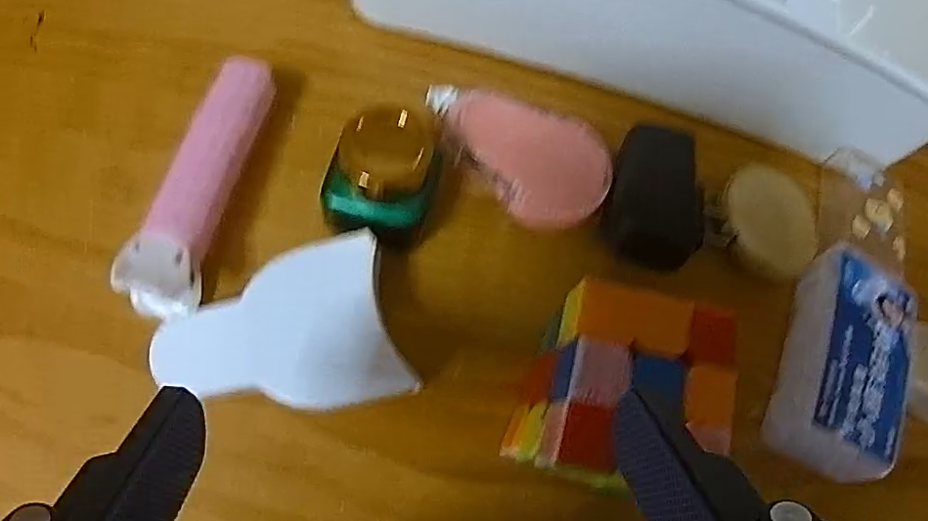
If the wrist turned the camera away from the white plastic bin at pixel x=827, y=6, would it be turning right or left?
left

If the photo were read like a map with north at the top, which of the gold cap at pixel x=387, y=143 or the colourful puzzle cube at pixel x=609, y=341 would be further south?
the colourful puzzle cube

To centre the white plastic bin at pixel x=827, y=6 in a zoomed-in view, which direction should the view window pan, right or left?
right

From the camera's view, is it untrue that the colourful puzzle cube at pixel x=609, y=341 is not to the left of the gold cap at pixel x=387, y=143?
no

